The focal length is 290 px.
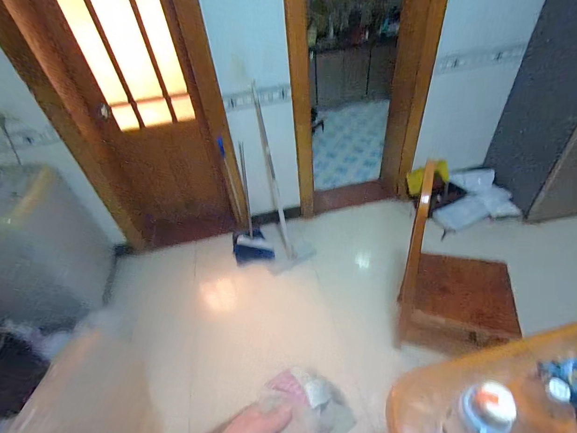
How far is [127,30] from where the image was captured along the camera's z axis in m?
1.643

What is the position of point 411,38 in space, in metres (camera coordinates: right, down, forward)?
(0.767, -1.115, 1.825)

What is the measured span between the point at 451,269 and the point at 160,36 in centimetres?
199.9

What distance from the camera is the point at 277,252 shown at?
6.626ft

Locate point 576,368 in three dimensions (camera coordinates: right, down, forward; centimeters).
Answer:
(57.2, 30.2, 57.8)

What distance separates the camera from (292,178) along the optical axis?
202.3 centimetres

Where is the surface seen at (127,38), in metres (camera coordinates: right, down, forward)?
(-0.923, -1.020, 1.673)

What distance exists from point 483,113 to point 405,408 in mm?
2341

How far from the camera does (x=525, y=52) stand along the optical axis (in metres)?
1.908

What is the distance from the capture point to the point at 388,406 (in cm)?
71.2

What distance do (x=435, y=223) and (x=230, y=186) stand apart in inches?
57.87

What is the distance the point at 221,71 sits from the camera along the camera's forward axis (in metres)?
1.561

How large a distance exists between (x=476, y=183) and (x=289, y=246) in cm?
152.8

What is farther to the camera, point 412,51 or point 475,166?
point 475,166

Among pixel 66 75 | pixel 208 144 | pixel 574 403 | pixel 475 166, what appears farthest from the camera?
pixel 475 166

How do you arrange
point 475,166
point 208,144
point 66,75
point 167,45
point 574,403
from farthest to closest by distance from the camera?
point 475,166 → point 208,144 → point 167,45 → point 66,75 → point 574,403

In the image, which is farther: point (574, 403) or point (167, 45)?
point (167, 45)

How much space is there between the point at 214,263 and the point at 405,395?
1.648 meters

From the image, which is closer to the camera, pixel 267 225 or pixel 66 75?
pixel 66 75

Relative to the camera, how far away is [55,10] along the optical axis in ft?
4.804

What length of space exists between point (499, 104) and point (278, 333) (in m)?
2.306

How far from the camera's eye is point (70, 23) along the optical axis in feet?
5.079

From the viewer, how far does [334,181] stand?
110.94 inches
